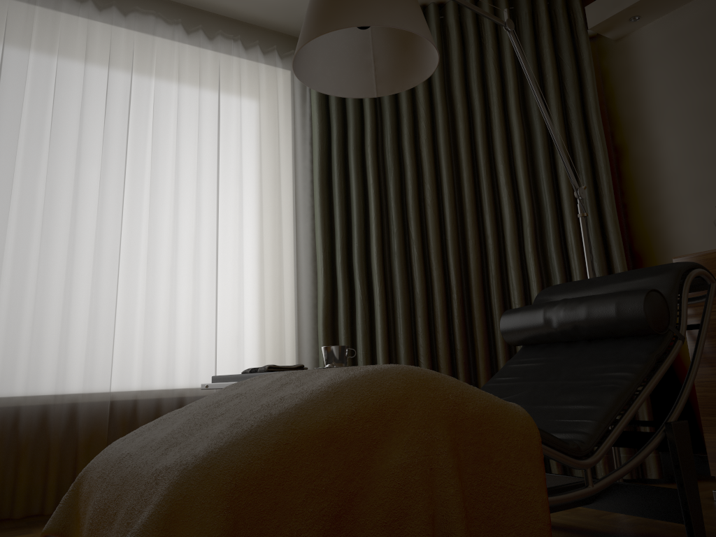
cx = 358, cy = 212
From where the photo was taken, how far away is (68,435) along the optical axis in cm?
249

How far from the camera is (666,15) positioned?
10.1 ft

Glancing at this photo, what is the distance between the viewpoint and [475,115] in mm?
3248

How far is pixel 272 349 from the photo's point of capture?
3.06 m

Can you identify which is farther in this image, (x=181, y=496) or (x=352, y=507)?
(x=352, y=507)

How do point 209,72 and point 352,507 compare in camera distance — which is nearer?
point 352,507

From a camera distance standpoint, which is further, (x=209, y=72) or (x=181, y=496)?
(x=209, y=72)

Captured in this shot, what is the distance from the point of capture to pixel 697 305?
236 centimetres

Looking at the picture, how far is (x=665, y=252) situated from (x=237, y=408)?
243cm

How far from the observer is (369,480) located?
1.09 metres

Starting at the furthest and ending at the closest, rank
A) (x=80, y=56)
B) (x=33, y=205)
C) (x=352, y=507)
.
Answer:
(x=80, y=56), (x=33, y=205), (x=352, y=507)

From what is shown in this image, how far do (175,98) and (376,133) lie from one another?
105 cm

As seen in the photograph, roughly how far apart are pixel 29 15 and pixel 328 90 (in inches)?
63.2

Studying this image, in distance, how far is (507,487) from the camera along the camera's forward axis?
1.24 m

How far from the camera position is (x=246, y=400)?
127 centimetres

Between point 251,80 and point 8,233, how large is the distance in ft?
4.73

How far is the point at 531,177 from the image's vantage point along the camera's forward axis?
317 cm

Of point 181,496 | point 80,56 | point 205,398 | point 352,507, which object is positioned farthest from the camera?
point 80,56

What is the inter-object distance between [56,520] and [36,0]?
2366mm

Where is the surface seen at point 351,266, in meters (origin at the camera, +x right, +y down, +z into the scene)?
(-0.03, 0.28, 3.21)

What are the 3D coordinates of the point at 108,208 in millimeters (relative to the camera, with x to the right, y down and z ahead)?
(-1115, -22, 2762)

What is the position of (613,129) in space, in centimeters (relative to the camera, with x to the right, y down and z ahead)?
(135, -44, 326)

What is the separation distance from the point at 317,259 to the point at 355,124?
0.76 metres
